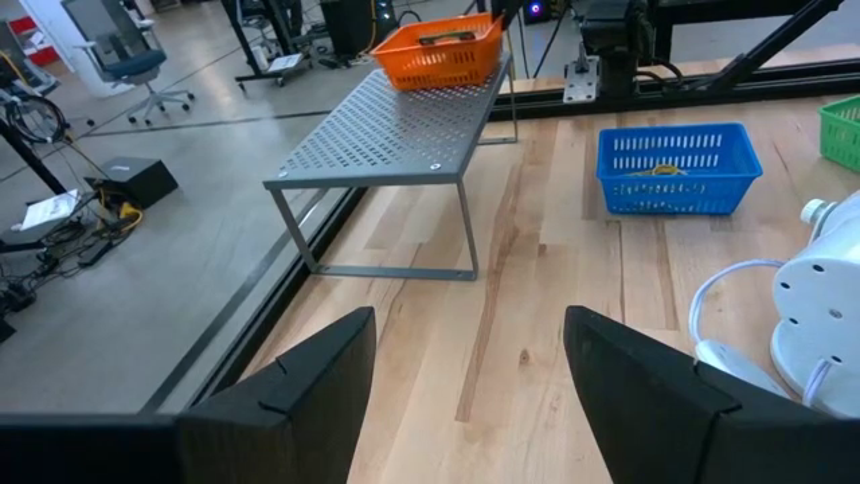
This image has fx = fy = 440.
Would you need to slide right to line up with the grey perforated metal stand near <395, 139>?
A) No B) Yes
A) No
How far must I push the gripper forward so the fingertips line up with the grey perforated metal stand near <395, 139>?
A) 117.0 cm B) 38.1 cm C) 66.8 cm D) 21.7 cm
B) 38.1 cm
